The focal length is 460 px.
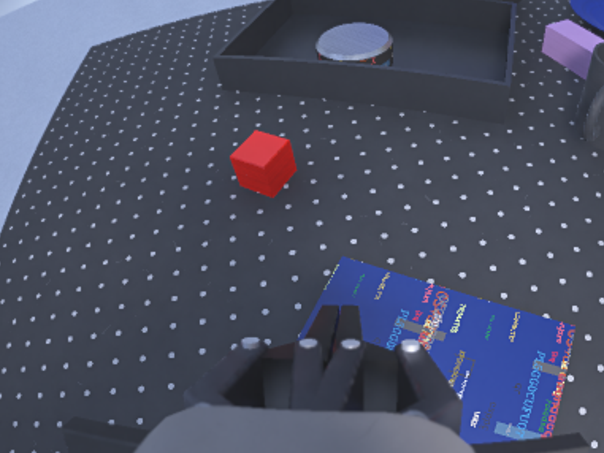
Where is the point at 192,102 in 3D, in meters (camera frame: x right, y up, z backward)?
(-0.129, 0.143, -0.511)

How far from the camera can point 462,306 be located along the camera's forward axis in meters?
0.285

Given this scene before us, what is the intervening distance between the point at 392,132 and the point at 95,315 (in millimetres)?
309

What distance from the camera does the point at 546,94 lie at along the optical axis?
0.423 meters

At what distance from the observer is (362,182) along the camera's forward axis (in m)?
0.384

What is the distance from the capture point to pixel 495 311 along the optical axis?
278 mm

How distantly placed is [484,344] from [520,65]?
0.354m

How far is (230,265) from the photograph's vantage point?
353 mm

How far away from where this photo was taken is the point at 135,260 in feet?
1.227

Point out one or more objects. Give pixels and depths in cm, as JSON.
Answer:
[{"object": "cube", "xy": [263, 163], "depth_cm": 36.4}, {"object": "can", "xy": [355, 45], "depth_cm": 46.1}, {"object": "block", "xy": [569, 46], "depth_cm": 43.0}, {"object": "tray", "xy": [417, 45], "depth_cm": 51.0}, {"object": "book", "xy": [466, 344], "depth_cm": 26.8}]

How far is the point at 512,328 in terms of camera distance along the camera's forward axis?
26.7cm

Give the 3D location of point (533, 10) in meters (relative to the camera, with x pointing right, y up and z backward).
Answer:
(0.325, 0.314, -0.549)

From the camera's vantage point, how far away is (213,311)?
330mm
